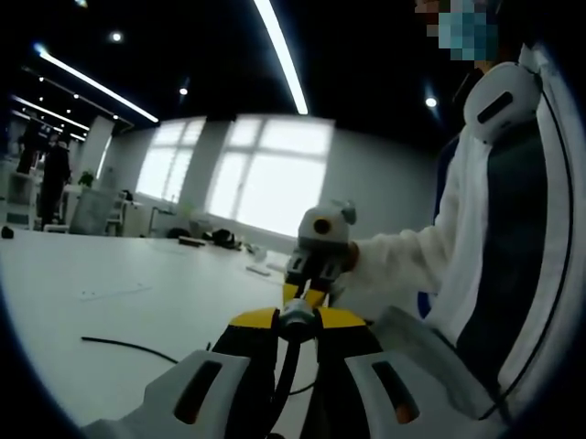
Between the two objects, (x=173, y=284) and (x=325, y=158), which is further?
(x=325, y=158)

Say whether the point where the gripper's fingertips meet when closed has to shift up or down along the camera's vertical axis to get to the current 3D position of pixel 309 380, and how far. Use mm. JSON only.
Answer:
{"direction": "down", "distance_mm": 295}

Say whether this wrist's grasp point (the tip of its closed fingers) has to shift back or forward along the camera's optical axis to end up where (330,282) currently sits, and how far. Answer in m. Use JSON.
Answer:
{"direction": "forward", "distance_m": 0.127}

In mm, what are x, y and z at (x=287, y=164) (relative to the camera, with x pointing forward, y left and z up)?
(2591, 111, 780)

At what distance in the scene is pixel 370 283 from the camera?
348 mm

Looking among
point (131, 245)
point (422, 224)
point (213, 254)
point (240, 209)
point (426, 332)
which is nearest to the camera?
point (426, 332)

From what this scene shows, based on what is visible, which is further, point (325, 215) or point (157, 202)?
point (157, 202)

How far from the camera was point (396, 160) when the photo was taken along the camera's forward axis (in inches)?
90.90

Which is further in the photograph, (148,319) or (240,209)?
(240,209)

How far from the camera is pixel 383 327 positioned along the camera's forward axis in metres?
0.298

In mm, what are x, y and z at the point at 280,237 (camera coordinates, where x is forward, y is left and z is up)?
(2510, 200, -214)

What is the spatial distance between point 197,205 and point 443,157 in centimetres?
369.8

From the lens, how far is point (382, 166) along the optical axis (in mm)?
2340

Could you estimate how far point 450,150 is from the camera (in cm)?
181.0

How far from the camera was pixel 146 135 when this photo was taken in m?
3.094

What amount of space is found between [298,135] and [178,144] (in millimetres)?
2244

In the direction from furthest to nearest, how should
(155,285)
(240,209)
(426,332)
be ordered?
(240,209) → (155,285) → (426,332)

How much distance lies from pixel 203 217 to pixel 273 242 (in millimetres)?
1149

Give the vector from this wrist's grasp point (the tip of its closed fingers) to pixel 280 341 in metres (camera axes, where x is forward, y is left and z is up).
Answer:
(0.353, 0.047, -0.281)

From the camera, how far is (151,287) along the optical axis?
49.8cm

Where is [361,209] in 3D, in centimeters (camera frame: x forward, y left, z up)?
(234.9, -82.0, 13.8)

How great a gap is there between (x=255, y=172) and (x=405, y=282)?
2.577m

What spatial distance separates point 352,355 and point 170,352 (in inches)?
16.61

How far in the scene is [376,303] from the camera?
2246mm

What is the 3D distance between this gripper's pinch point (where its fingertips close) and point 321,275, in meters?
0.140

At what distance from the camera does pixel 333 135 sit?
2481 millimetres

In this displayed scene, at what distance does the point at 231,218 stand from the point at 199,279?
6.528 ft
